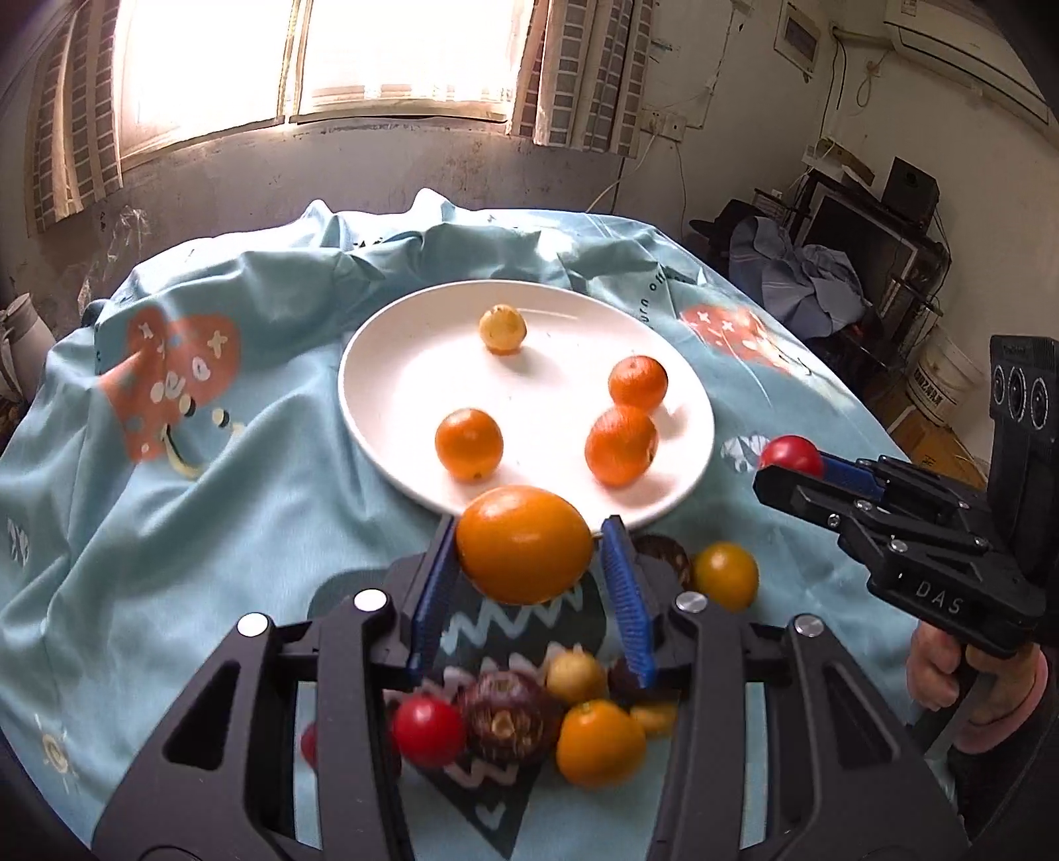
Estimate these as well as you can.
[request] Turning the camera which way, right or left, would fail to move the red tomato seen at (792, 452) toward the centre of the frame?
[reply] left
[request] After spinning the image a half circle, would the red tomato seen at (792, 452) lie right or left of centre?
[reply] left
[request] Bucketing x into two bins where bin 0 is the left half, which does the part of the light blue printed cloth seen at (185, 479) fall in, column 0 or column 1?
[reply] column 0
